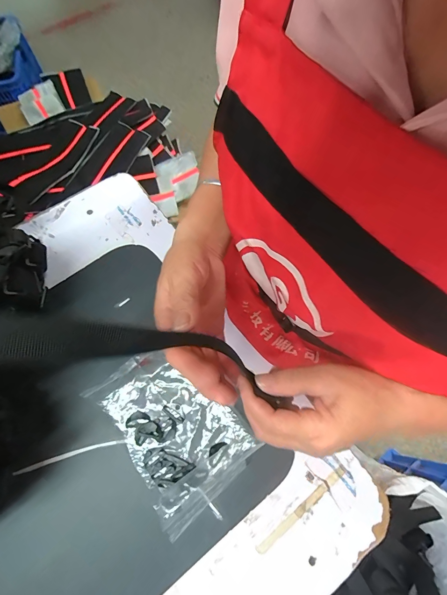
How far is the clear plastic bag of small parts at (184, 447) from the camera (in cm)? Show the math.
Edges: (119, 367), (219, 494)
True size ≈ 19.9 cm
Size in pixels = √((219 − 119)² + (494 − 367)²) = 162 px
Focal length ≈ 300 px
Distance from the camera = focal length × true size / size in pixels = 300 × 19.9 / 162 = 36.9 cm
